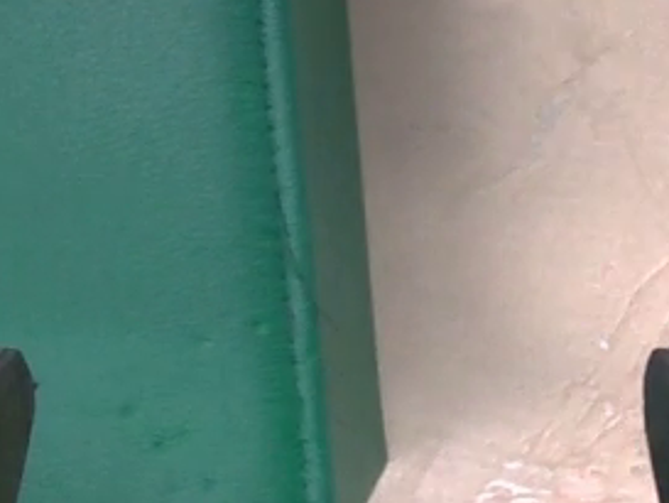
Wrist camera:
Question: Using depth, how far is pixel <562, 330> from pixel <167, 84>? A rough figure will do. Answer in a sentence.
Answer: That's roughly 138 millimeters.

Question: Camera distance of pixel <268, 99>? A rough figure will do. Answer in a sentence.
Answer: The camera is 221 millimeters from pixel <268, 99>.

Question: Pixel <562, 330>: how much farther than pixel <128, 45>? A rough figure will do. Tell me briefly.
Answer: 76 millimeters more distance.

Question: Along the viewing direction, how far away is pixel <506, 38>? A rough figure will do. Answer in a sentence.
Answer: Its depth is about 297 millimeters.

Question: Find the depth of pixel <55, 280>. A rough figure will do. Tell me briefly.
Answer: Close to 229 millimeters.

